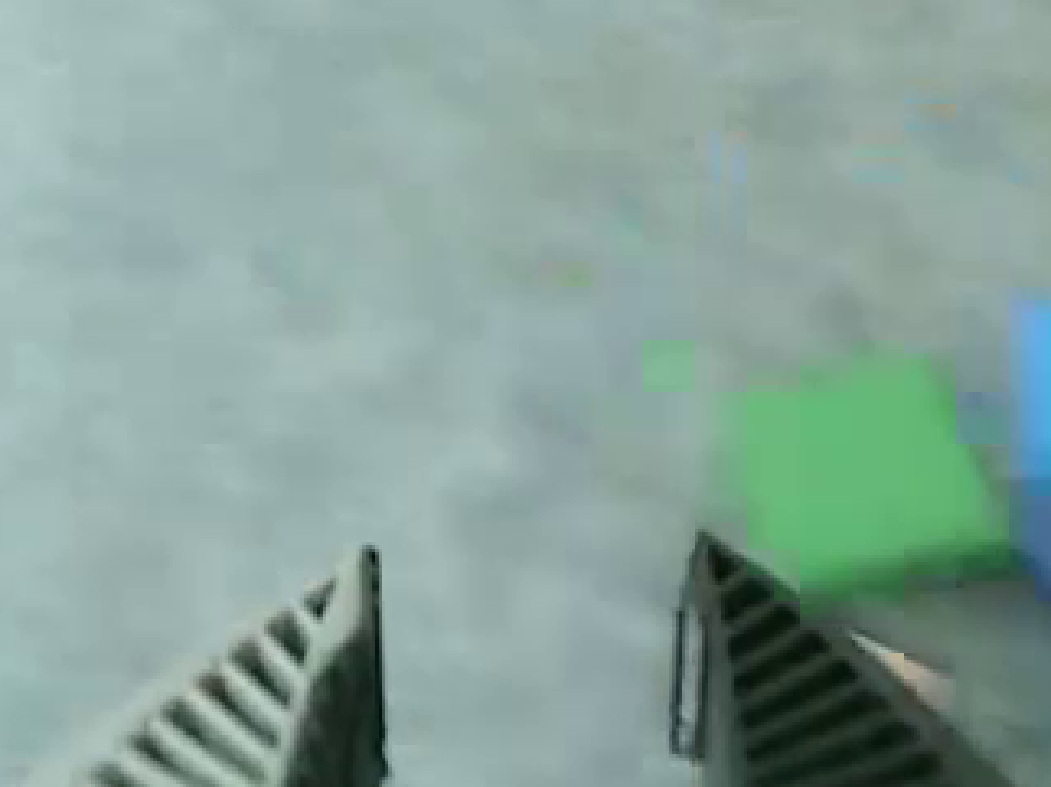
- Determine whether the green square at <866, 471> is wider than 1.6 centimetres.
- yes
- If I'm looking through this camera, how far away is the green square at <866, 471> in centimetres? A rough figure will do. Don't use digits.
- twenty-one centimetres
